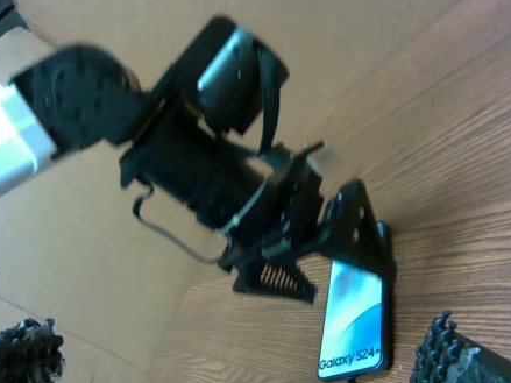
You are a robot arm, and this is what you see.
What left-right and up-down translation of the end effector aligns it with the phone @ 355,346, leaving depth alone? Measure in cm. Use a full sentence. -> To line the gripper up with the phone @ 355,346, it should move 9.7 cm to the right and 17.3 cm down.
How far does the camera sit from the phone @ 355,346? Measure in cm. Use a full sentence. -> The range from the camera to the phone @ 355,346 is 32.1 cm.
